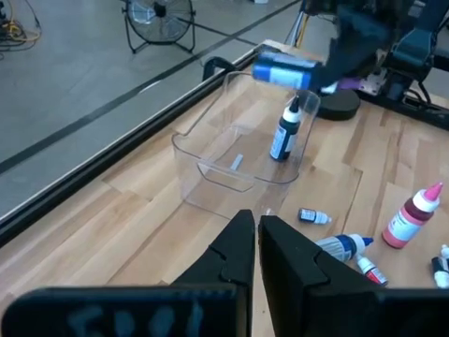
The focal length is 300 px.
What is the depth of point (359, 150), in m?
0.60
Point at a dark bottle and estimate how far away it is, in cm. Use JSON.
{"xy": [285, 136], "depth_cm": 50.6}
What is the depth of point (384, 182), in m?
0.54
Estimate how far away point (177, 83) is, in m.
2.31
